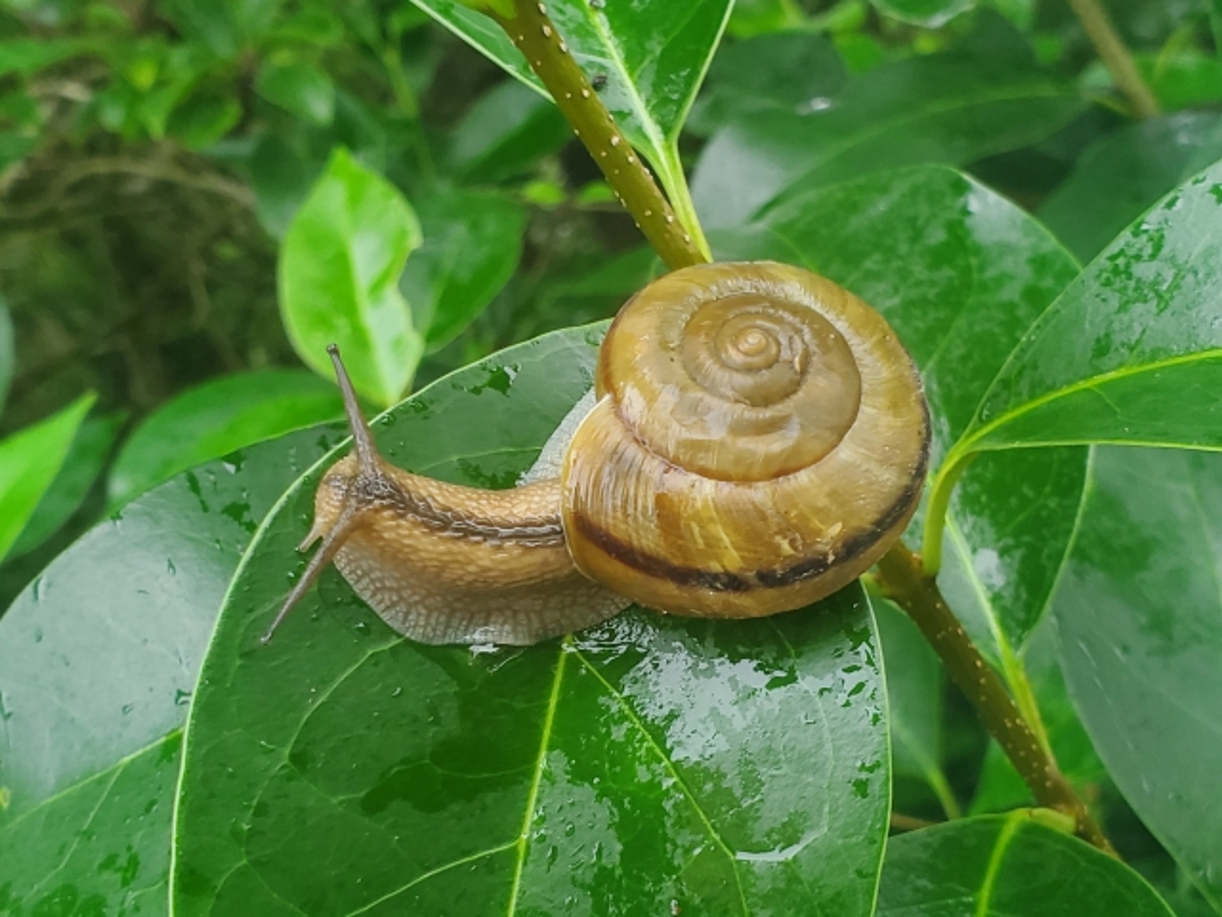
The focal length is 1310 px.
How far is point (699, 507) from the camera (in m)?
0.104
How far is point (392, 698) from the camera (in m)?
0.098
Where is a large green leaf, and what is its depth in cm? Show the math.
Location: (957, 350)
Endpoints: (881, 174), (1041, 614)
Size in the image = sqrt((1041 - 881)**2 + (614 - 174)**2) = 468 px
Physical size ~ 4.6 cm
Depth = focal length * physical size / size in the image = 1310 * 4.6 / 468 = 12.9 cm
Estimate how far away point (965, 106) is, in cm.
17.8
